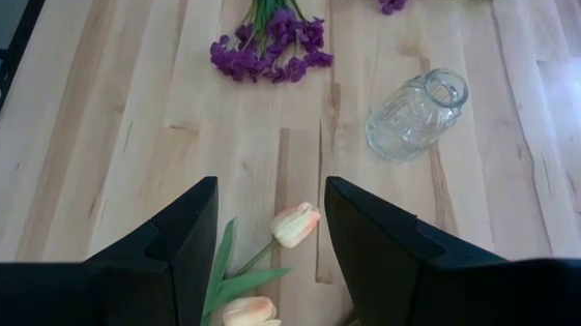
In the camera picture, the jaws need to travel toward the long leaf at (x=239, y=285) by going down.
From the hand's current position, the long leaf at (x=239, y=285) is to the left.
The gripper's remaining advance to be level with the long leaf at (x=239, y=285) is fourteen centimetres.
